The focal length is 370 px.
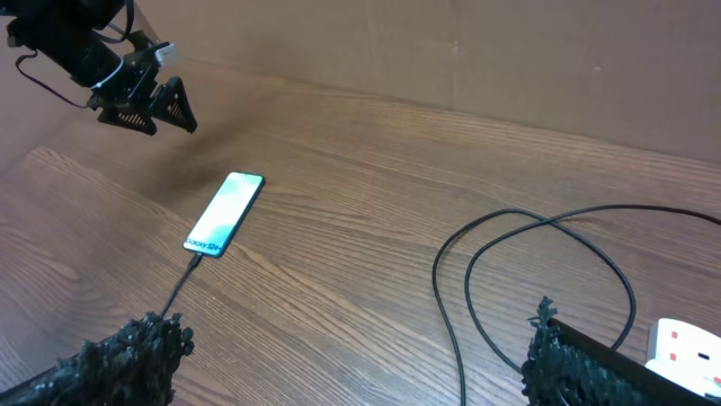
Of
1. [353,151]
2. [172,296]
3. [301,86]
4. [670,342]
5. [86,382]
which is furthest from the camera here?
[301,86]

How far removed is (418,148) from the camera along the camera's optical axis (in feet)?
1.985

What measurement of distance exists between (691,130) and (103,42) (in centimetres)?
76.1

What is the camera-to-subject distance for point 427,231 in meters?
0.506

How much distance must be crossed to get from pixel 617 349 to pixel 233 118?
0.728 meters

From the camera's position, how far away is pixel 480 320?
42.3 centimetres

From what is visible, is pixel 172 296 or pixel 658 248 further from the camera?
pixel 172 296

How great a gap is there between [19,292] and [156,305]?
0.887 ft

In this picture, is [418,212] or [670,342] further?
[418,212]

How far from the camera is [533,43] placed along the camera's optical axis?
19.20 inches

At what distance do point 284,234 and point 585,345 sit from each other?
503 mm

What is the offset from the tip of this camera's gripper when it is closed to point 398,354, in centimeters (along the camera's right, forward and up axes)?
(4.7, 32.3, -14.1)

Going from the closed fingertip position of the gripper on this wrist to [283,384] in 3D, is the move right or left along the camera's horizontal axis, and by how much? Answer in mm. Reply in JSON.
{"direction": "left", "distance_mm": 86}

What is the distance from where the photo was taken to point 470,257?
0.471 m

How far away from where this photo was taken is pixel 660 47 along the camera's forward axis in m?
0.418

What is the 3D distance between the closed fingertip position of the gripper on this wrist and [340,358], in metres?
0.365

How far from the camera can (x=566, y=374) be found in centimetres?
8.0

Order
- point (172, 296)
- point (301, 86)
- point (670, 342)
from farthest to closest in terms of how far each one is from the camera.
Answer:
point (301, 86)
point (172, 296)
point (670, 342)

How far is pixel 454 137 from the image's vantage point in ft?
1.979

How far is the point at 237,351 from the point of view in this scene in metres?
0.458

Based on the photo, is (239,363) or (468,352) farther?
(239,363)

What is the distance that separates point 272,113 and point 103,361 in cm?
72.1

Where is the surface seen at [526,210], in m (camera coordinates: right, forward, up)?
(0.230, 0.495, -0.013)

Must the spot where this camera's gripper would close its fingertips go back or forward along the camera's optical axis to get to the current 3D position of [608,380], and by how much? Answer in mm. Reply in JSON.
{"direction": "back", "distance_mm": 28}

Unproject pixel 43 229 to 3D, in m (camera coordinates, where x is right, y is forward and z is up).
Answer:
(-0.585, 0.675, -0.053)

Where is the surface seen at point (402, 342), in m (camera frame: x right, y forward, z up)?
(0.053, 0.425, -0.164)

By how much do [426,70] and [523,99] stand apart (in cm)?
16.1
